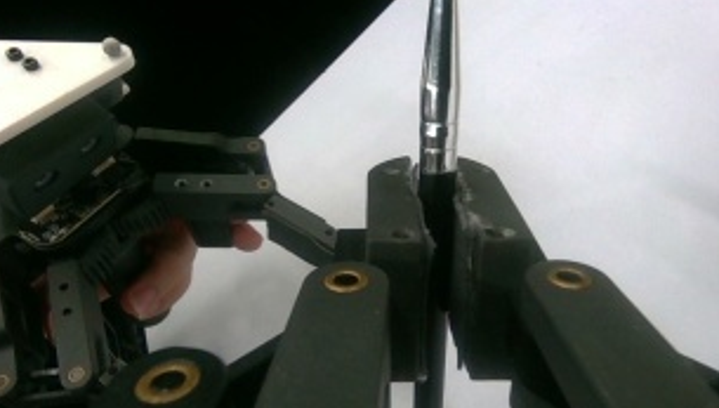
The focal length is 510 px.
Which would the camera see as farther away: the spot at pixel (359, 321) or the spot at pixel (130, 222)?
the spot at pixel (130, 222)
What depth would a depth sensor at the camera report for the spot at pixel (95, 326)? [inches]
7.3 in
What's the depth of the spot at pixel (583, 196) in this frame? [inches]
8.6 in
